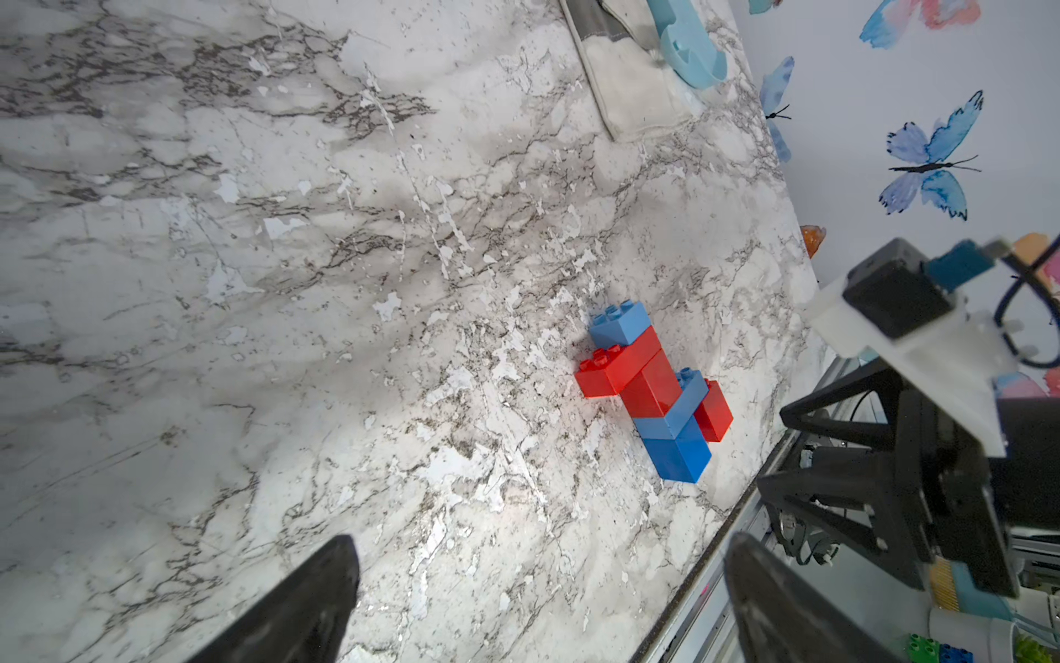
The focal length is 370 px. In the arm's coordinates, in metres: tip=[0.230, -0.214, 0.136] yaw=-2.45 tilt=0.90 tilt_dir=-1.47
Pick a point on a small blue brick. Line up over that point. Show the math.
Small blue brick: at (620, 325)
Going straight down, the gripper lands at: (397, 491)
Offset right in the image ≈ 0.134 m
Offset up in the image ≈ 0.096 m
Image right, in the arm's axes = (cos(yaw), sin(yaw)) = (cos(-2.45), sin(-2.45)) = (-0.770, -0.638)
Image up, in the arm's axes = (-sin(yaw), cos(yaw)) = (0.638, -0.770)
Move = offset right × image right + offset up × image up = 0.134 × (-0.770, -0.638) + 0.096 × (0.638, -0.770) = (-0.042, -0.159) m
Goal = tip + move = (0.230, -0.214) + (-0.042, -0.159) = (0.188, -0.373) m
Distance to move = √((-0.042)² + (-0.159)²) = 0.164 m
Lined up to begin with (within 0.02 m)? 0.164 ≥ 0.02, so no
